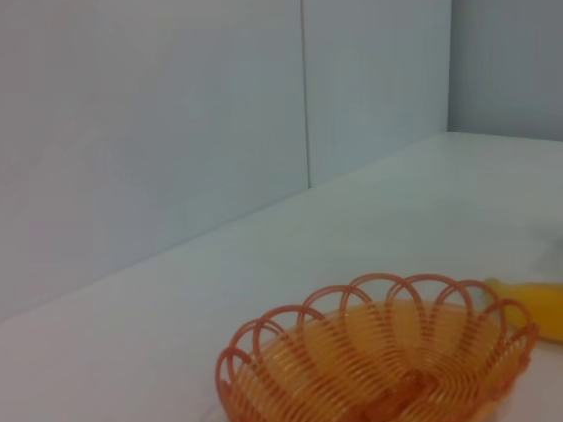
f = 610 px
basket position in the image: (266,349)
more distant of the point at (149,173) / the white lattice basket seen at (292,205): No white lattice basket in this image.
